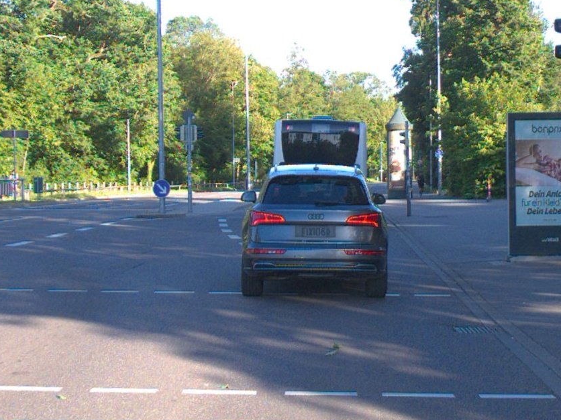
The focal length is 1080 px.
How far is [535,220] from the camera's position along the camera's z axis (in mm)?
18150

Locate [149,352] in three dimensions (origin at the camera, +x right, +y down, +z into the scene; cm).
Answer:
(-115, 120, 973)

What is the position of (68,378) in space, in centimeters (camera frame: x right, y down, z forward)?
(-160, 122, 838)

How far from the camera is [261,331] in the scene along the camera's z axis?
1099 cm

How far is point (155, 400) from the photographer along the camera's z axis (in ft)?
24.8

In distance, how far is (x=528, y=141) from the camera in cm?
1811

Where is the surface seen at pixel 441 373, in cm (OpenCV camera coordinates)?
(131, 126, 873)

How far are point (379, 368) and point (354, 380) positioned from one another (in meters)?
0.54

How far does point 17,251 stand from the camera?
21.3m

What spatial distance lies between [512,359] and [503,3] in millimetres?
66584

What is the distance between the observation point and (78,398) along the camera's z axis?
7.63 m

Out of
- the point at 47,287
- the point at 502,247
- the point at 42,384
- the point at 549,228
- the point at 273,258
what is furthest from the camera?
the point at 502,247

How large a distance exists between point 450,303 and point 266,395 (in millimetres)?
6015

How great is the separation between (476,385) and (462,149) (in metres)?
65.6

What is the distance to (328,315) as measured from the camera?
12.2 m

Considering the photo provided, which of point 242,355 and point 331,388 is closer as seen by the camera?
point 331,388

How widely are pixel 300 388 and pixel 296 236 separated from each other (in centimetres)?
451

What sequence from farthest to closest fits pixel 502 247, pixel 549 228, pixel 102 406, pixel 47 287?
pixel 502 247 > pixel 549 228 > pixel 47 287 > pixel 102 406

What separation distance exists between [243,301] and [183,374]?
4.85 meters

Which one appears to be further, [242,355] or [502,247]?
[502,247]

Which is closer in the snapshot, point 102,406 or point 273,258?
point 102,406

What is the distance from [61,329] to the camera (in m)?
11.0

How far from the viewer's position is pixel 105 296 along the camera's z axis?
13863mm
